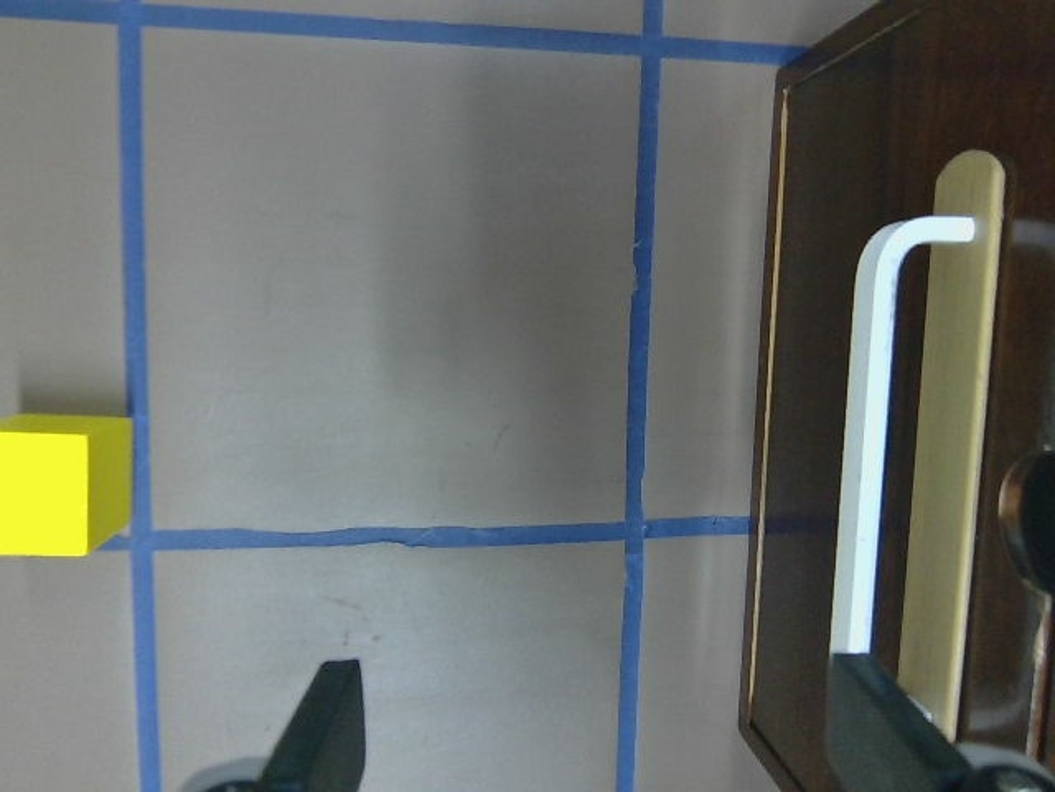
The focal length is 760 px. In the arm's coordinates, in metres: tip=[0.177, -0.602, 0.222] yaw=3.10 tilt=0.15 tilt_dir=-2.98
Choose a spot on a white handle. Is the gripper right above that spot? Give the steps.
White handle: pixel (869, 447)
Spot straight below the gripper: (491, 477)
Offset right in the picture ≈ 0.107 m
Offset up in the picture ≈ 0.033 m
Picture right, in the arm's axes = (cos(yaw), sin(yaw)) = (cos(3.10), sin(3.10)) = (-0.999, 0.042)
Picture up, in the arm's axes = (-sin(yaw), cos(yaw)) = (-0.042, -0.999)
Move = offset right · picture right + offset up · picture up = 0.107 · (-0.999, 0.042) + 0.033 · (-0.042, -0.999) = (-0.108, -0.028) m
Target = tip + move = (0.177, -0.602) + (-0.108, -0.028) = (0.069, -0.630) m
Length of the move = √((-0.108)² + (-0.028)²) = 0.112 m
Lined up (within 0.02 m)? 0.112 ≥ 0.02, so no
